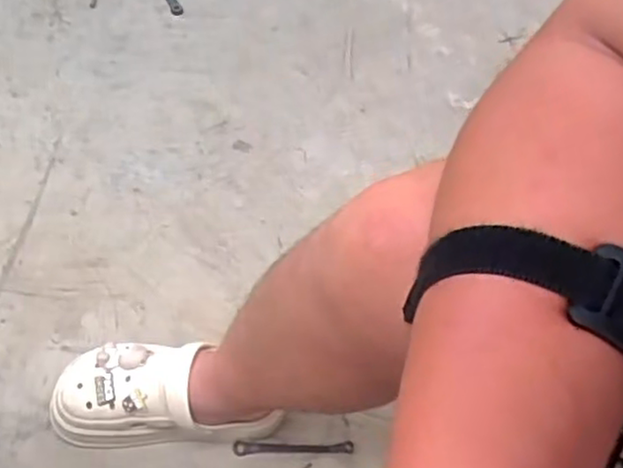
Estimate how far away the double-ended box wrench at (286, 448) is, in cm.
76.5
